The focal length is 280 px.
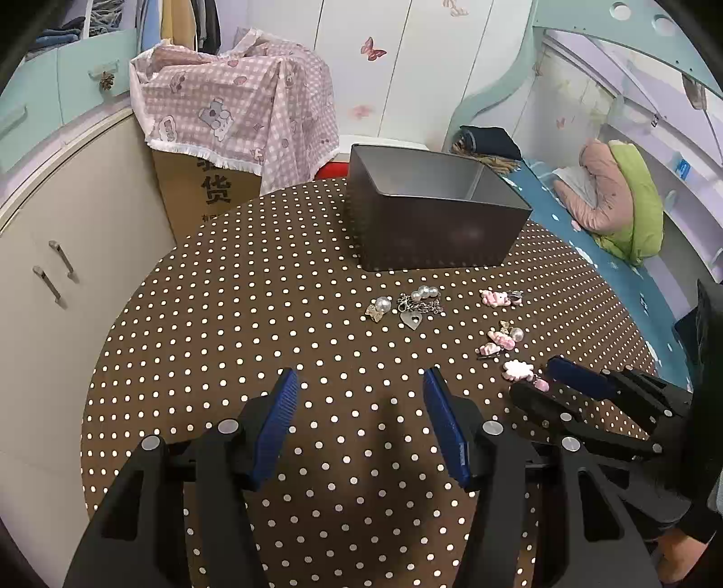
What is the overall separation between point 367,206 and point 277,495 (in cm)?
18.5

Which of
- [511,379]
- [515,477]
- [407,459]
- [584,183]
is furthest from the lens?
[584,183]

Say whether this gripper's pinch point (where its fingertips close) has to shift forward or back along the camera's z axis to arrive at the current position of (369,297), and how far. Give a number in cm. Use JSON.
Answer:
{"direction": "forward", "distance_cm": 6.9}

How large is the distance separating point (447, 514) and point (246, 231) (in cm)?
25.6

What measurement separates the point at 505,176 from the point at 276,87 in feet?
3.802

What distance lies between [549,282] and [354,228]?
8.20 inches

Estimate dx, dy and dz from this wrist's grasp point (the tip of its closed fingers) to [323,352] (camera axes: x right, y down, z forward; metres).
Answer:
(-0.024, -0.005, 0.037)

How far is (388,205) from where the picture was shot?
6.69 inches

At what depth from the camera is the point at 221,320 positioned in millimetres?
169

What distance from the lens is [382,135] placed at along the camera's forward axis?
131.4cm

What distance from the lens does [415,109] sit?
119.9 centimetres

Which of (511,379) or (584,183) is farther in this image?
(584,183)

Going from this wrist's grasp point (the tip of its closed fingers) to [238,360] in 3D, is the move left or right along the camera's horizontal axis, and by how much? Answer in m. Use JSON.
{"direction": "left", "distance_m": 0.075}

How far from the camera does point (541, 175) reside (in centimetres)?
130.5

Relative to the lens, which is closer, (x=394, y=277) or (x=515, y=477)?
(x=515, y=477)

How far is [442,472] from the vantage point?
130mm

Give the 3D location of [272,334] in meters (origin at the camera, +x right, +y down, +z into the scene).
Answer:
(-0.057, 0.019, 0.170)

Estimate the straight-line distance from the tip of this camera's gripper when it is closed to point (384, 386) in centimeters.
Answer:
3.4

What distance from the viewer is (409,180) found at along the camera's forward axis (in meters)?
0.257

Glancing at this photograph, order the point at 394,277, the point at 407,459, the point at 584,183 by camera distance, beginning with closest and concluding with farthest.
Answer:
1. the point at 407,459
2. the point at 394,277
3. the point at 584,183

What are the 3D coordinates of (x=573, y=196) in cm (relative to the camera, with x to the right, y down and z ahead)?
(110.8, -56.1, 108.4)

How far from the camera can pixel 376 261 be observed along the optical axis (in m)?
0.208

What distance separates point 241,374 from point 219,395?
19 millimetres

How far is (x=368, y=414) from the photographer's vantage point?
14.8 centimetres

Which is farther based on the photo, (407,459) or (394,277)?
(394,277)

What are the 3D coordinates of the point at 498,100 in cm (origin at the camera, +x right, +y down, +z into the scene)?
(74.1, -111.4, 109.8)

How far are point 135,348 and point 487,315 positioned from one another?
0.262m
